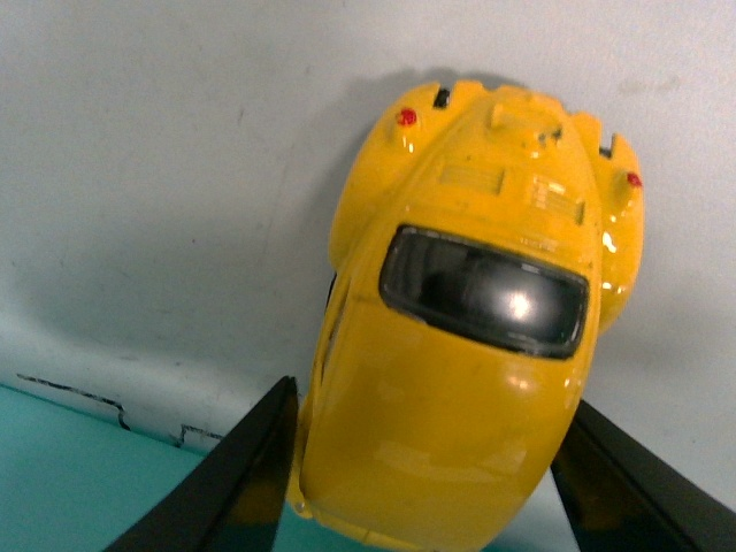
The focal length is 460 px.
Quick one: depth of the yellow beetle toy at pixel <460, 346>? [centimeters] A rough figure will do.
About 7 centimeters.
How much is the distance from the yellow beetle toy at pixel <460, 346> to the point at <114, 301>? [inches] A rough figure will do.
About 4 inches.
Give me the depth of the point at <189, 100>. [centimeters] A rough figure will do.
About 8 centimeters.
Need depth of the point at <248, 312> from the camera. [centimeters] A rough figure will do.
About 11 centimeters.
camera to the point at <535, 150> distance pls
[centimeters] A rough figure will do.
About 7 centimeters.
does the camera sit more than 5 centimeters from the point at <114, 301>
Yes.
